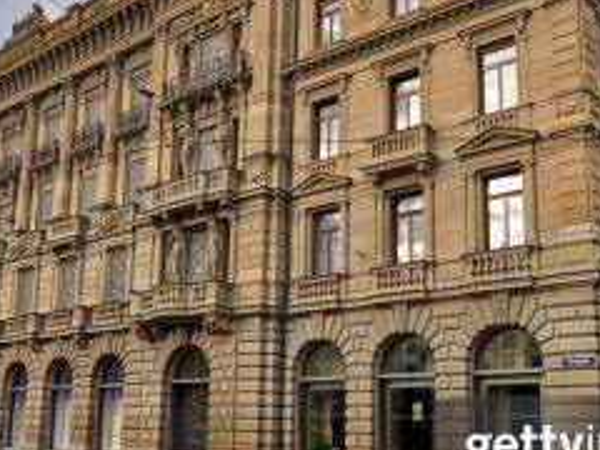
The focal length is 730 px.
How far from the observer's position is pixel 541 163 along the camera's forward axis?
2019 cm

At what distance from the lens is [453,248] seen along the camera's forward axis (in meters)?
21.1

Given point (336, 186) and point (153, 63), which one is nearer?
point (336, 186)

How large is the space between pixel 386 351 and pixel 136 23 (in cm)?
1858

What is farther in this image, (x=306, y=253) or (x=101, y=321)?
(x=101, y=321)

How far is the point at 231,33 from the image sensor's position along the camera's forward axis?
28131mm

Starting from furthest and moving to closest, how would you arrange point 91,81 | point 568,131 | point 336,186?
point 91,81 → point 336,186 → point 568,131

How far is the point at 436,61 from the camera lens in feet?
76.7

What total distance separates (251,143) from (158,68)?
268 inches

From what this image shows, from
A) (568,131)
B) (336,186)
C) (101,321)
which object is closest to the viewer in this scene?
(568,131)

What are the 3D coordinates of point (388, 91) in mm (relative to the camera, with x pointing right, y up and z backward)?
(2891, 4287, -24389)

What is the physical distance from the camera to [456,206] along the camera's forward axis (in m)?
21.4

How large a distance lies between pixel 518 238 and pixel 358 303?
16.7 ft

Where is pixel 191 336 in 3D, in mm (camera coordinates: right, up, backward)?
(-3814, -3933, -25277)

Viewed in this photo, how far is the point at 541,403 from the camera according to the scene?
51.0ft

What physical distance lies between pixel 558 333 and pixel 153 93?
57.8 feet

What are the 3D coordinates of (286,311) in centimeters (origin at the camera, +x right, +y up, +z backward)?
(-46, -289, -2398)

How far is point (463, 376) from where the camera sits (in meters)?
19.7

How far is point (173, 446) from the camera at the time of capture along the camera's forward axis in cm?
2516

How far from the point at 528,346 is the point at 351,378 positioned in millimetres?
5425

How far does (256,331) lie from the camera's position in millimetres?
23617

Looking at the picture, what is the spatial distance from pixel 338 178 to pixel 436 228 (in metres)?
3.90

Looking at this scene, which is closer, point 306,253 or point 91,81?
point 306,253
